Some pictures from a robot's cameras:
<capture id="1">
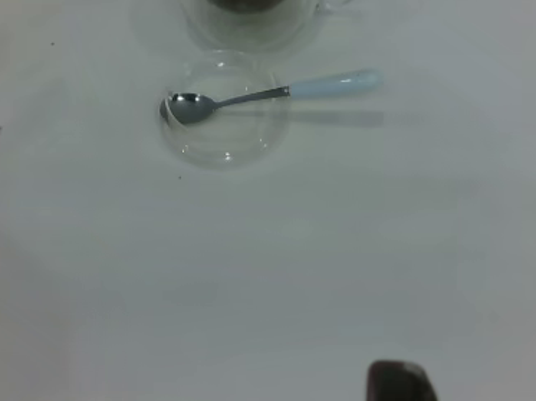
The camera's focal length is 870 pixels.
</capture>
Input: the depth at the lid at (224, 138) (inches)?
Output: 22.4 inches
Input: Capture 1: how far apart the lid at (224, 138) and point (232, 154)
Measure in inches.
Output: 0.5 inches
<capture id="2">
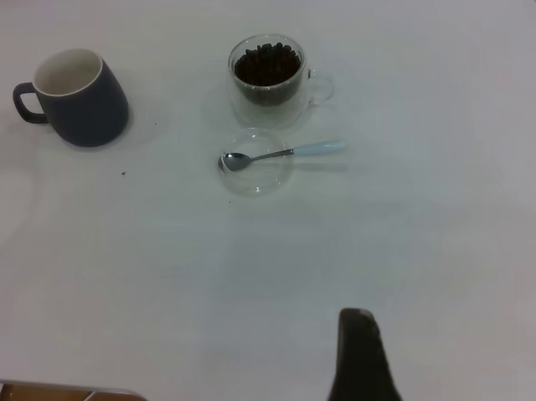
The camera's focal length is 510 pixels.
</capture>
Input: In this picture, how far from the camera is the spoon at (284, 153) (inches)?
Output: 23.0 inches
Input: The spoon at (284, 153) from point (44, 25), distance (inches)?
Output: 16.7 inches
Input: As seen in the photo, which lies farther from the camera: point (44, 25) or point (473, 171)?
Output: point (44, 25)
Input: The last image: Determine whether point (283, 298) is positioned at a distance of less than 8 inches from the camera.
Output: no
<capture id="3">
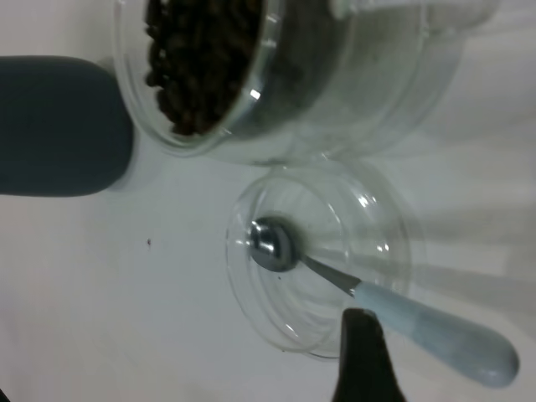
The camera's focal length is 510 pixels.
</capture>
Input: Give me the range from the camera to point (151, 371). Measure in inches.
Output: 14.1 inches
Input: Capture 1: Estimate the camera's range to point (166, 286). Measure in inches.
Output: 20.4 inches
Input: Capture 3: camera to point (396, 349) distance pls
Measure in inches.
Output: 8.0 inches
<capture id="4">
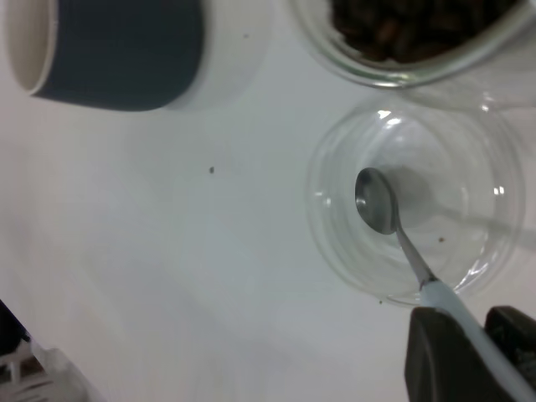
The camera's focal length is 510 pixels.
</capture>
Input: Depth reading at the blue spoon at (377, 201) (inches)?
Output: 8.6 inches
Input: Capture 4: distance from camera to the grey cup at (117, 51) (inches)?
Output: 10.3 inches
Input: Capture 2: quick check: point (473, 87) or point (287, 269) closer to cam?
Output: point (287, 269)
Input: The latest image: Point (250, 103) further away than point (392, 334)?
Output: yes
